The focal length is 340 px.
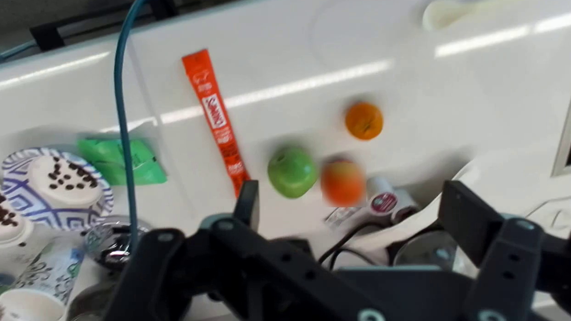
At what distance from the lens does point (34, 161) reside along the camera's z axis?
0.481 meters

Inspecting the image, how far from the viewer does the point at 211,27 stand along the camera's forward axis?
0.403 meters

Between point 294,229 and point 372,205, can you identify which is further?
point 294,229

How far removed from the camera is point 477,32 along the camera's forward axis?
0.431 m

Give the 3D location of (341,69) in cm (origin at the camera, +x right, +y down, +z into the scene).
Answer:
(7.4, -12.0, 44.5)

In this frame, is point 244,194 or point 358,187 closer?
point 244,194

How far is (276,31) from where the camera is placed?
41.2 cm

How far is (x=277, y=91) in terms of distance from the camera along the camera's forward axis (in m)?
0.454

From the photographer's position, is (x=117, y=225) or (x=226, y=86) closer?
(x=226, y=86)

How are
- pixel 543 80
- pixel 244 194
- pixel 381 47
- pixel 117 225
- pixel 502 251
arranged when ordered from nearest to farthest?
pixel 502 251 → pixel 244 194 → pixel 381 47 → pixel 543 80 → pixel 117 225

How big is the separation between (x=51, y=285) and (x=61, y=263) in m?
0.040

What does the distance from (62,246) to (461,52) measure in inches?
26.45

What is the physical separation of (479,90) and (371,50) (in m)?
0.175

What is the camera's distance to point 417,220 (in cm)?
56.1

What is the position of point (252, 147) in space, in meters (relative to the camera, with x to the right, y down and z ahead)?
(-0.050, -0.019, 0.501)

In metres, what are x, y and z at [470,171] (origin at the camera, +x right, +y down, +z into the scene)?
(0.300, 0.018, 0.547)

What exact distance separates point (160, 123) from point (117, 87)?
0.277ft

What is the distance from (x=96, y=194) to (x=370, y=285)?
537mm

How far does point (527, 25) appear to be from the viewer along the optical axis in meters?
0.431

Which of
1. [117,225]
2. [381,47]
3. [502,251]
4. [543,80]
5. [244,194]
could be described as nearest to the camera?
[502,251]

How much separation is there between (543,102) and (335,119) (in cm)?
30.6

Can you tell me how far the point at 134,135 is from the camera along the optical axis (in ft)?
1.561

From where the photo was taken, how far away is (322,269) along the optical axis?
87 millimetres
